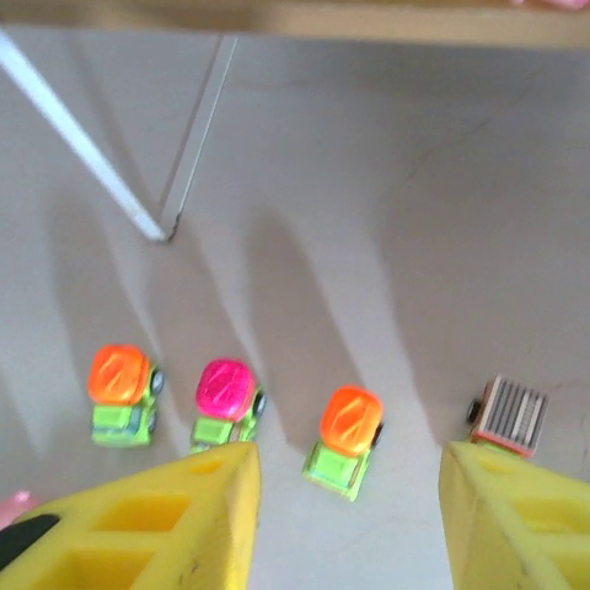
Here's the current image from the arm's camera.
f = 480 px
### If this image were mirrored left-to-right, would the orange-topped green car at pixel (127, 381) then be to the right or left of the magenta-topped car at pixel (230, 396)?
right

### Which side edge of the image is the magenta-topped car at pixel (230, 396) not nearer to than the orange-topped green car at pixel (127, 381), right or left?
left

